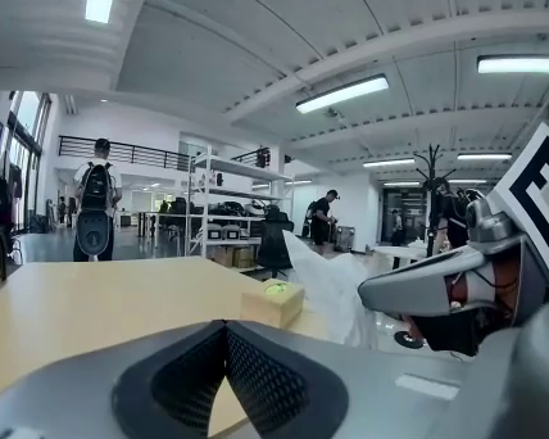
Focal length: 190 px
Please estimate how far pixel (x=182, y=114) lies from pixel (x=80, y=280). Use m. About 2.84m, straight-line.
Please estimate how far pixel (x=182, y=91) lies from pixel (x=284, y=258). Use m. About 2.77m, straight-line.
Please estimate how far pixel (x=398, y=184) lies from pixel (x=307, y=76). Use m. About 5.20m, straight-line.
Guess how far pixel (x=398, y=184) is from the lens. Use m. It's about 5.90m away.
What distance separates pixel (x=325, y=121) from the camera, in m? It's 3.46m away.
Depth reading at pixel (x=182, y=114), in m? 2.52m, roughly.
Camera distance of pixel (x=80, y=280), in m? The depth is 0.46m.
